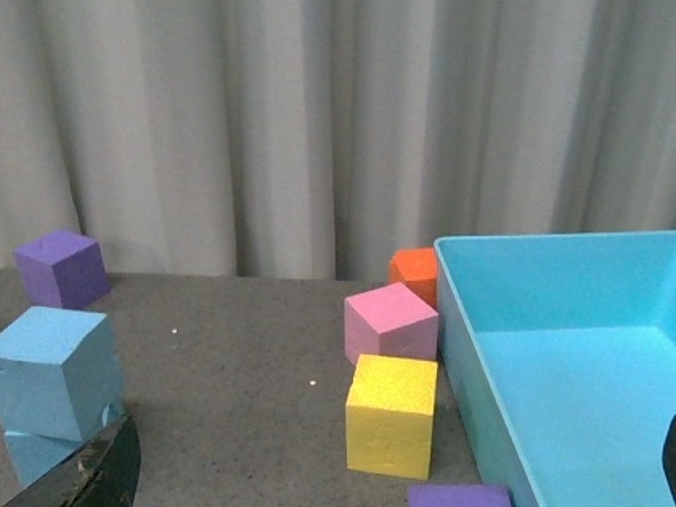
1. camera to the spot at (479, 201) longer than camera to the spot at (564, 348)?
Yes.
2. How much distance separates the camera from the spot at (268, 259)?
73.9 cm.
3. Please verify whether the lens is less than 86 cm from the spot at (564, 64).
Yes.
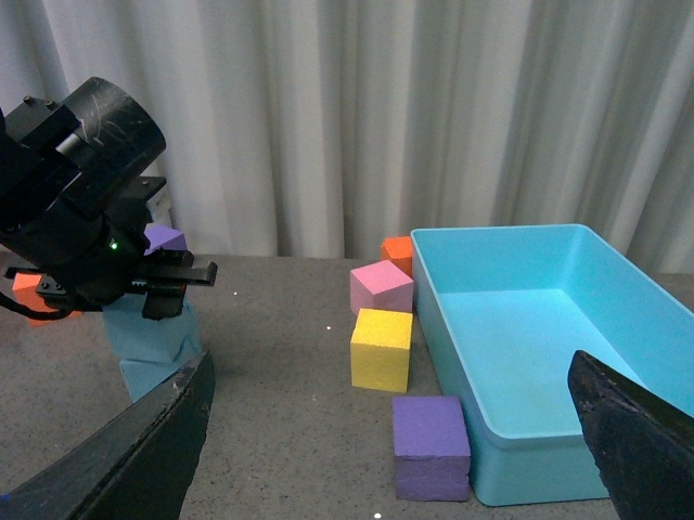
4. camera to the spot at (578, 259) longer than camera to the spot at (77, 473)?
Yes.
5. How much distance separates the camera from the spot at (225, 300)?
60.9 cm.
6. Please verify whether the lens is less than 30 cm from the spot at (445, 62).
No.
